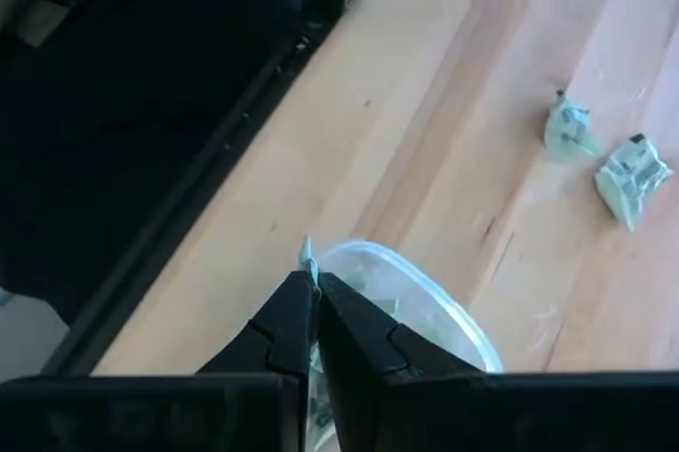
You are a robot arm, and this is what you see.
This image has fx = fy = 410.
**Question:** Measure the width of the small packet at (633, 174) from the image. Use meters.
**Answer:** 0.029

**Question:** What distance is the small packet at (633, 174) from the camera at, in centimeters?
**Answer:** 22.8

